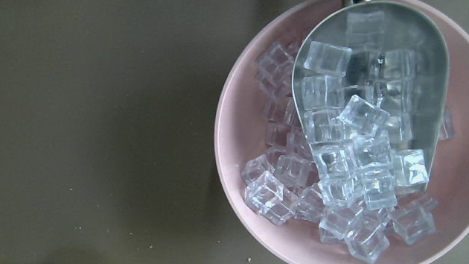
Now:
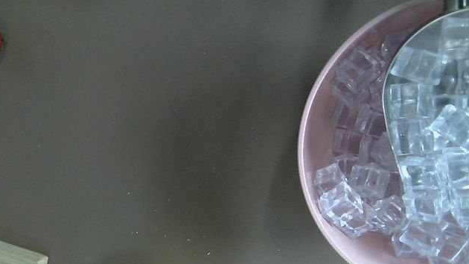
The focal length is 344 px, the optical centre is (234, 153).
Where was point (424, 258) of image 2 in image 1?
[344, 243]
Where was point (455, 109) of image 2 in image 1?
[358, 99]
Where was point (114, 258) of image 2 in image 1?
[57, 254]
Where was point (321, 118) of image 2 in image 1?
[250, 112]
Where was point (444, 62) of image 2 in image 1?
[349, 55]
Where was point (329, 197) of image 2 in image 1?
[254, 186]
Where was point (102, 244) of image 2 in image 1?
[45, 240]
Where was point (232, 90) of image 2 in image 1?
[170, 87]
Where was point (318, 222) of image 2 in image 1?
[237, 211]
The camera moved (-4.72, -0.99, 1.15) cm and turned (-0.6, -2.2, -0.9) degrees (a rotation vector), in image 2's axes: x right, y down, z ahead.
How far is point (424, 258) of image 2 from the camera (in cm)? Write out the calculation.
In image 1: (344, 243)
Lens distortion: small
Without the rotation = (344, 243) rotated by (0.6, 2.2, 0.9) degrees = (357, 242)
Parallax in x = 357 - 424 = -67 px
Pixels from centre = 357 - 234 = 123 px
Depth = (focal length * move right - pixels from centre * move ahead) / parallax = (344 * (-4.72) - 123 * 1.15) / (-67) = (-1623.68 - 141.45) / (-67) = -1765.13 / (-67) = 26.3 cm
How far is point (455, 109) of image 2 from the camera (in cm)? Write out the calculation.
In image 1: (358, 99)
Lens distortion: small
Without the rotation = (358, 99) rotated by (0.6, 2.2, 0.9) degrees = (374, 97)
Parallax in x = 374 - 455 = -81 px
Pixels from centre = 374 - 234 = 140 px
Depth = (focal length * move right - pixels from centre * move ahead) / parallax = (344 * (-4.72) - 140 * 1.15) / (-81) = (-1623.68 - 161) / (-81) = -1784.68 / (-81) = 22.0 cm
